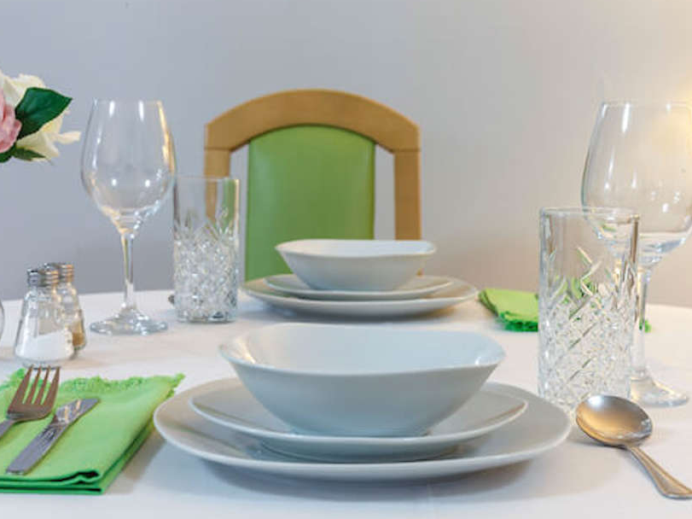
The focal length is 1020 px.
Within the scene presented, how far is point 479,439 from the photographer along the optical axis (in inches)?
26.1

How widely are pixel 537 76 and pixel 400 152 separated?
2.38 feet

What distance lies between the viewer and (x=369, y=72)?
2.52m

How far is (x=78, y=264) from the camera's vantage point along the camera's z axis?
2.51 meters

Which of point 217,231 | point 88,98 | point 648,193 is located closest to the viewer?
point 648,193

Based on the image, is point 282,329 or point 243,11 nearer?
point 282,329

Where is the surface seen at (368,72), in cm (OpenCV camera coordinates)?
(5, -46, 252)

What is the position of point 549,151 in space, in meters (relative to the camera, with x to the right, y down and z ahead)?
(0.52, -0.28, 2.61)

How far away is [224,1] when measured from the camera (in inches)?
97.2

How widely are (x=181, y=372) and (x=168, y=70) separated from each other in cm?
165

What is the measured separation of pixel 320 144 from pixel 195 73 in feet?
1.95

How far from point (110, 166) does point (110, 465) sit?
572mm

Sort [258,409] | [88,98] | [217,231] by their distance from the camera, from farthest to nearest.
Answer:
[88,98]
[217,231]
[258,409]

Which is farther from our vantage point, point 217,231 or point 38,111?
point 217,231

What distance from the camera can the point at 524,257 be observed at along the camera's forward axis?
2.66 meters

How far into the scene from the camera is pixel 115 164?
1.13m

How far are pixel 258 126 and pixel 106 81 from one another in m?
0.64

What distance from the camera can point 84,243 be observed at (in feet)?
8.27

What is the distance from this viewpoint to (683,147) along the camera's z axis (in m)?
0.86

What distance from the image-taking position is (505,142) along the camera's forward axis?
2592mm

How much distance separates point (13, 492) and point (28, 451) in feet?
0.16

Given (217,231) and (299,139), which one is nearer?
(217,231)

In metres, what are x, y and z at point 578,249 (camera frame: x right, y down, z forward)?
(0.18, -0.01, 0.77)
